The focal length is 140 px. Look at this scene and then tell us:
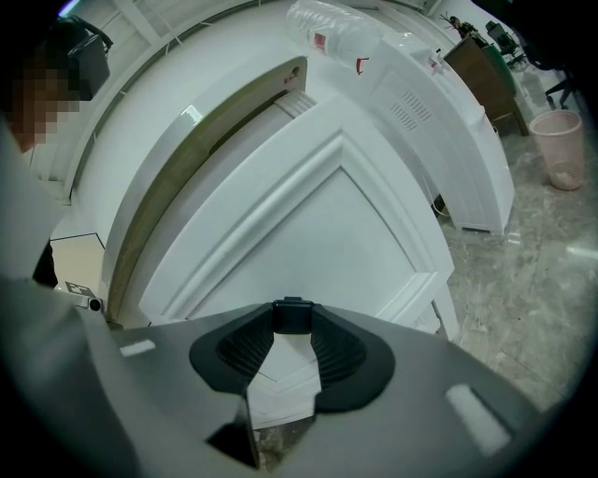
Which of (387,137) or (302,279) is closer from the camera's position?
(302,279)

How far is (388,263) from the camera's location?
0.145 metres

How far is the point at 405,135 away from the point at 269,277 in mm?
741

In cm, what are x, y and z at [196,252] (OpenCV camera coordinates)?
(-9.2, 1.6, 11.7)

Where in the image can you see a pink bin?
(563, 144)

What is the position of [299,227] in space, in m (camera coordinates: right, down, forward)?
(0.004, -0.008, 0.136)

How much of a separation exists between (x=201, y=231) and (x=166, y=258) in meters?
0.053

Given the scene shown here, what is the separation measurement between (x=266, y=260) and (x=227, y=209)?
2.37 inches

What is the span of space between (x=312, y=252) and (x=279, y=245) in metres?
0.033

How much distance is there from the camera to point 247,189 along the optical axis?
11.6 centimetres

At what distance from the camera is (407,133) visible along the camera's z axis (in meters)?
0.420

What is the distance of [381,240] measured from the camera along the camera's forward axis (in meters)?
0.143

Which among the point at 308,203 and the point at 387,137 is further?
the point at 387,137

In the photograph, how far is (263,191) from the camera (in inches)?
4.61

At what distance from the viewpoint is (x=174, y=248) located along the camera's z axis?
0.114 m

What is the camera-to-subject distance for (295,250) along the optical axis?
13.7 centimetres

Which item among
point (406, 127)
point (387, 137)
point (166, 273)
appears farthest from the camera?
point (387, 137)

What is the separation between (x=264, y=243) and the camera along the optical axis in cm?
13.4
